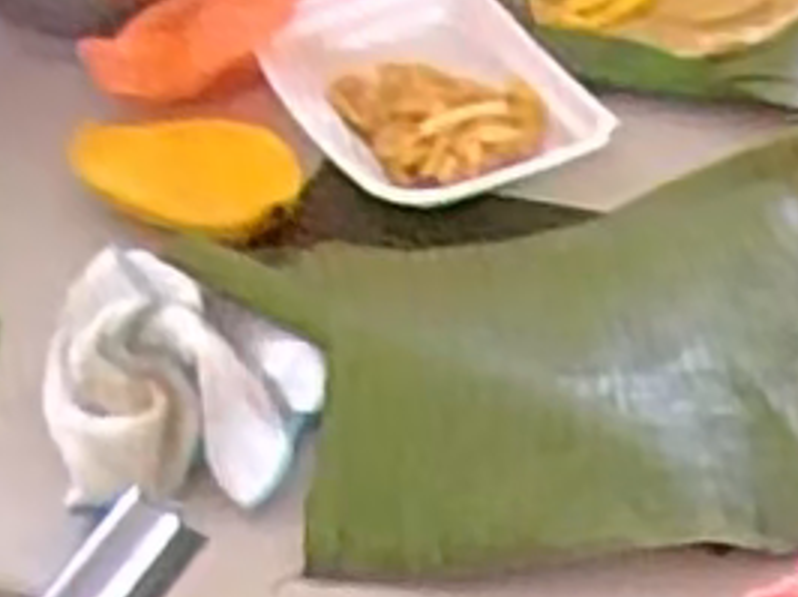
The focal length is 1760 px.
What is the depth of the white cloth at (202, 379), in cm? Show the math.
Opposite edges: (42, 378), (327, 378)
True size ≈ 10.5 cm
Size in the image = 327 − 42 = 285 px
Depth = focal length × true size / size in the image = 1760 × 10.5 / 285 = 64.8 cm
